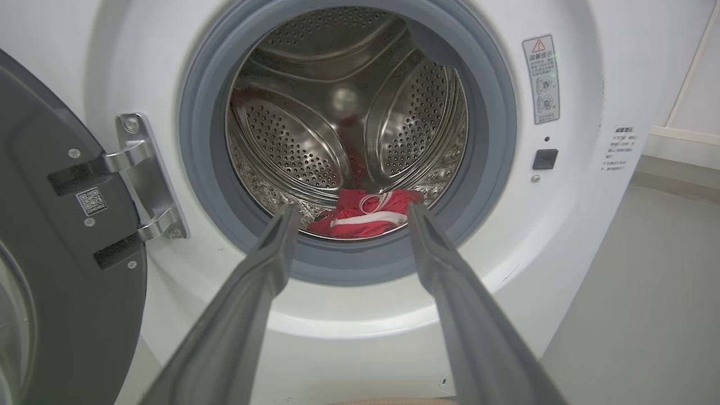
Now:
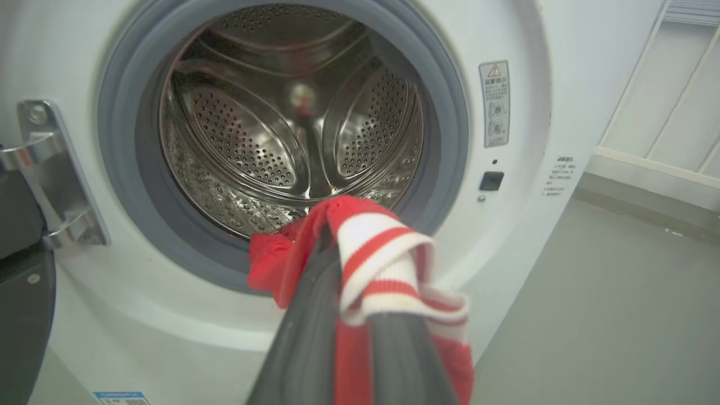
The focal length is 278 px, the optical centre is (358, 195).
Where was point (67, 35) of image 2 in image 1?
[153, 55]
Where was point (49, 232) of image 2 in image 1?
[142, 225]
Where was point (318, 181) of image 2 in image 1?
[362, 182]
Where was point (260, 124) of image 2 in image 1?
[306, 130]
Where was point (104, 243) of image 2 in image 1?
[185, 236]
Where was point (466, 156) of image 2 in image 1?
[515, 135]
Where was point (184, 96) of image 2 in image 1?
[239, 110]
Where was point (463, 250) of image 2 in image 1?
[518, 235]
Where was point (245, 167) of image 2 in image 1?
[294, 172]
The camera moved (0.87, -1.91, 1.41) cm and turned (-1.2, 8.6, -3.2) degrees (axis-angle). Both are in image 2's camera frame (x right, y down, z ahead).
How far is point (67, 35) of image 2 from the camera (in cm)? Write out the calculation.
Match in image 1: (153, 55)
Lens distortion: too large to triangulate
Depth by eye ≈ 18.3 cm
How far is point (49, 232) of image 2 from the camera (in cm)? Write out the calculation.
Match in image 1: (142, 225)
Lens distortion: too large to triangulate
Depth by eye ≈ 22.2 cm
